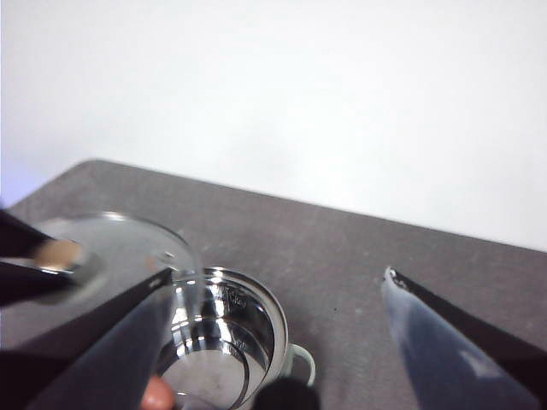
How far must the arm move sideways so the gripper is aligned with the brown egg at pixel x=164, y=395? That's 14.4 cm to the left.
camera image wise should i go up or down to be aiming at the brown egg at pixel x=164, y=395 I'd say down.
